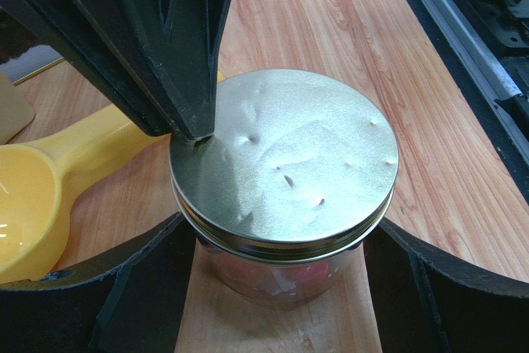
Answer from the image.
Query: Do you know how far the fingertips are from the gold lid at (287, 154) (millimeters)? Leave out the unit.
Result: 50
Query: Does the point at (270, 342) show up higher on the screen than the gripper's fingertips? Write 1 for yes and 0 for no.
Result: 0
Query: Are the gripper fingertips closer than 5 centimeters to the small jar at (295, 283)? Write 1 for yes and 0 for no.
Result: 1
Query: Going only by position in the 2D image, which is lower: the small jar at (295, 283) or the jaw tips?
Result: the small jar at (295, 283)
